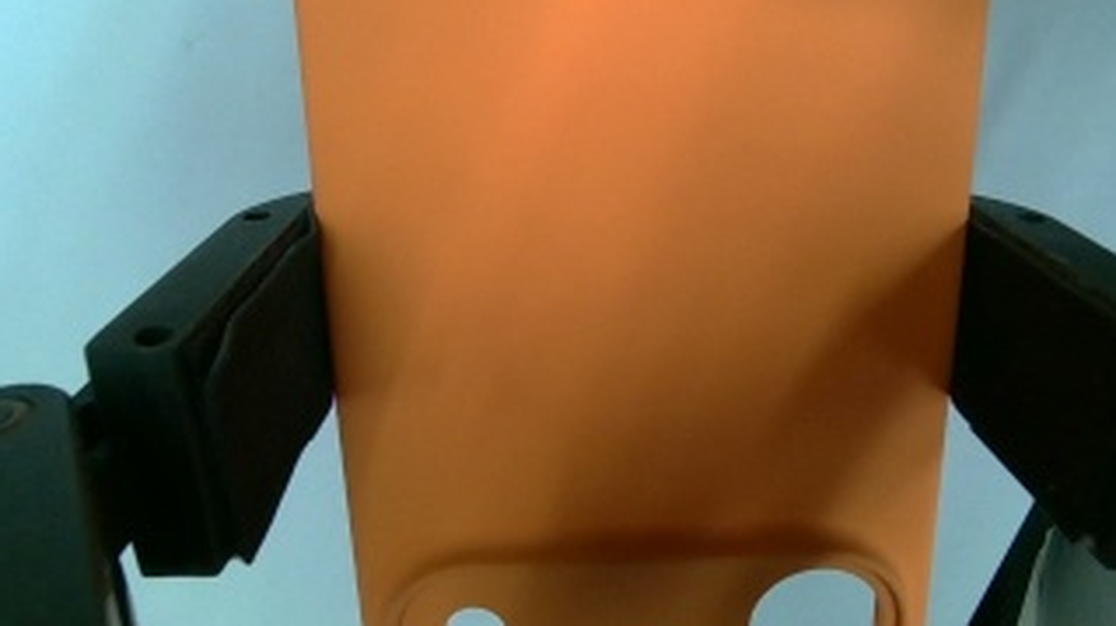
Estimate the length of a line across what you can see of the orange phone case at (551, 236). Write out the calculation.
Physical size ≈ 7.0 cm
Edge pixels: (327, 236), (960, 236)
Size in the image = 960 − 327 = 633 px
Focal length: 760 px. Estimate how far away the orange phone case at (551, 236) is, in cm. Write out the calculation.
Distance = focal length × physical size / size in the image = 760 × 7.0 / 633 = 8.4 cm
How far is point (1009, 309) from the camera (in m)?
0.080
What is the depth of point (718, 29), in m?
0.079
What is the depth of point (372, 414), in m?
0.088
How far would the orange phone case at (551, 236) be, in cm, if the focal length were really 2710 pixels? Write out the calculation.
Distance = focal length × physical size / size in the image = 2710 × 7.0 / 633 = 30.0 cm
